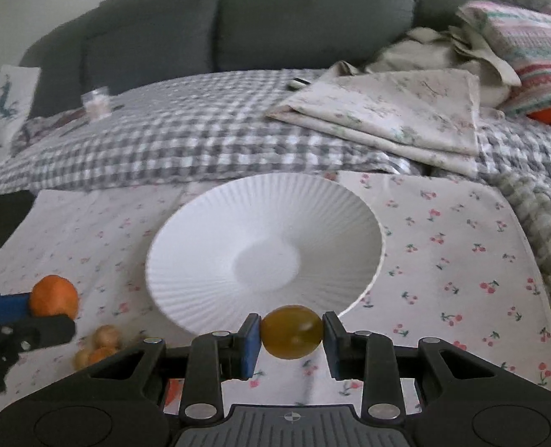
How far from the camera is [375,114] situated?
429 mm

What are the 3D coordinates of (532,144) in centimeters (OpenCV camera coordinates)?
(38.5, -12.9, 34.5)

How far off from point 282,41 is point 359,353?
873 mm

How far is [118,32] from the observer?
89.6cm

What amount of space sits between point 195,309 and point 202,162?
26.0cm

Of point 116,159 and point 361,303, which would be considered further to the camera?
point 116,159

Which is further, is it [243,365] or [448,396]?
[243,365]

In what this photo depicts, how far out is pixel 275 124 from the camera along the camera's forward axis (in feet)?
1.481

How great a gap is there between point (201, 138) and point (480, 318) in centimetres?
43.2

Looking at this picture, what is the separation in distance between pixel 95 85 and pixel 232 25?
583 mm

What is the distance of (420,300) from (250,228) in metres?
0.189

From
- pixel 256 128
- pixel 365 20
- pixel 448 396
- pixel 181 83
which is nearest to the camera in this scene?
pixel 448 396

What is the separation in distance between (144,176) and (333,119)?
0.300m

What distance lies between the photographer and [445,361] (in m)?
0.073

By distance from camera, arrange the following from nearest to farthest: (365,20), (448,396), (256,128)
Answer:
(448,396)
(256,128)
(365,20)

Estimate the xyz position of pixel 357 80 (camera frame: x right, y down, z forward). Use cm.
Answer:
(15.0, -27.3, 53.3)

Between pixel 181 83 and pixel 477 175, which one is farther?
pixel 181 83

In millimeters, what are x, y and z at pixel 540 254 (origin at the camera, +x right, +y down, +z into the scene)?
(254, 25, 221)

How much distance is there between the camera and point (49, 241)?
0.408 metres

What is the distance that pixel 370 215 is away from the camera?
284 mm

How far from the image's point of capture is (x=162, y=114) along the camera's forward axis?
54.3cm

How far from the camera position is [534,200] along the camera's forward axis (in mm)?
253

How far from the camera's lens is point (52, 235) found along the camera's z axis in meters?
0.423
